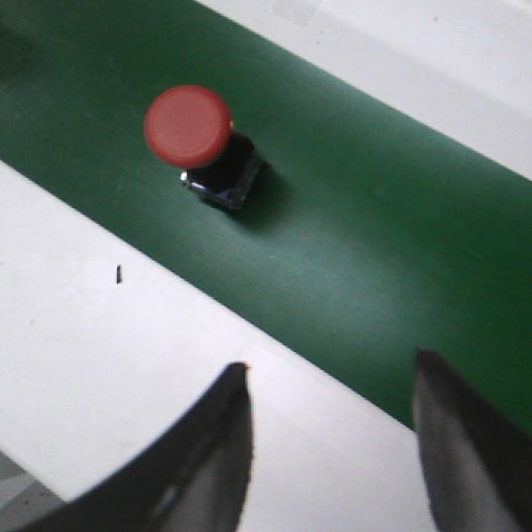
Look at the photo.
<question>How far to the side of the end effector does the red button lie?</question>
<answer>6.1 cm left.</answer>
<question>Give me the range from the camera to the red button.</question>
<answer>23.1 cm.</answer>
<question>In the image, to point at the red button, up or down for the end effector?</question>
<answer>Up.</answer>
